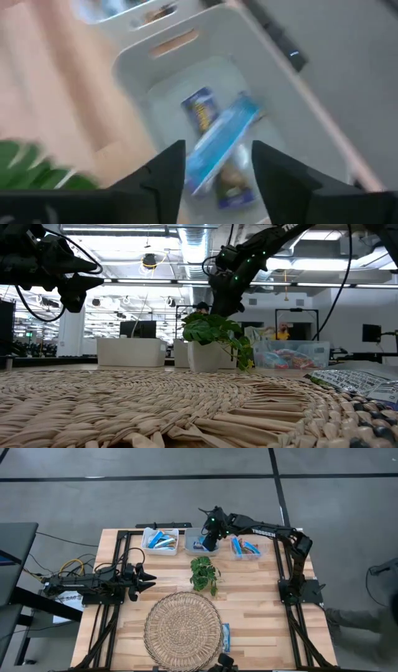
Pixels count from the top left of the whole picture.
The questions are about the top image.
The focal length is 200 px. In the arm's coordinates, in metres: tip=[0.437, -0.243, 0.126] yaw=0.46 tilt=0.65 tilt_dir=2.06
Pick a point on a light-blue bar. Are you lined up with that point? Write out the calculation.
Light-blue bar: at (221, 146)
Where the gripper would land if lowered vertically: (211, 159)
Offset right in the image ≈ 0.010 m
Offset up in the image ≈ 0.014 m
Image right, in the arm's axes = (cos(yaw), sin(yaw)) = (cos(0.46), sin(0.46)) = (0.896, 0.444)
Image up, in the arm's axes = (-sin(yaw), cos(yaw)) = (-0.444, 0.896)
Move = offset right × image right + offset up × image up = 0.010 × (0.896, 0.444) + 0.014 × (-0.444, 0.896) = (0.003, 0.017) m
Goal = tip + move = (0.437, -0.243) + (0.003, 0.017) = (0.440, -0.226) m
Distance to move = √(0.003² + 0.017²) = 0.017 m
Lined up (within 0.02 m)? 0.017 < 0.02, so yes
